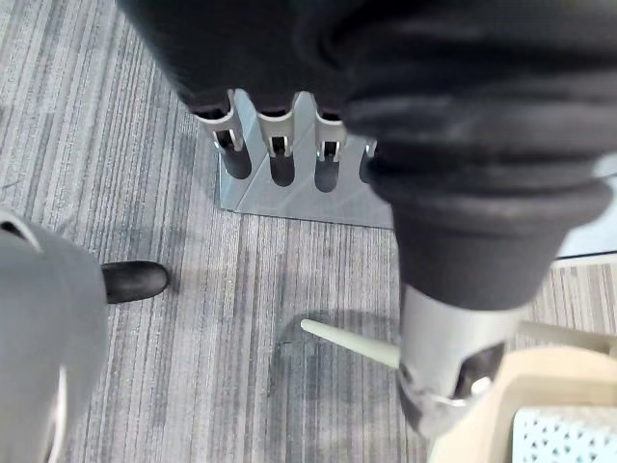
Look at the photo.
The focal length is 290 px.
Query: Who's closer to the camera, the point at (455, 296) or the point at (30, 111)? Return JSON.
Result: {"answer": "point at (455, 296)"}
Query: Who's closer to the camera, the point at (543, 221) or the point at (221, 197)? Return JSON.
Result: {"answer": "point at (543, 221)"}
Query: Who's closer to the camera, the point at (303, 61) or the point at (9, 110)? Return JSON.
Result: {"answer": "point at (303, 61)"}
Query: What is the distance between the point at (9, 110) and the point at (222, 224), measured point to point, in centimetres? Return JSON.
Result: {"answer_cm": 38.5}
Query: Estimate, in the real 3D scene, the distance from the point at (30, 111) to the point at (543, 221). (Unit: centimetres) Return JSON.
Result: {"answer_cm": 71.4}
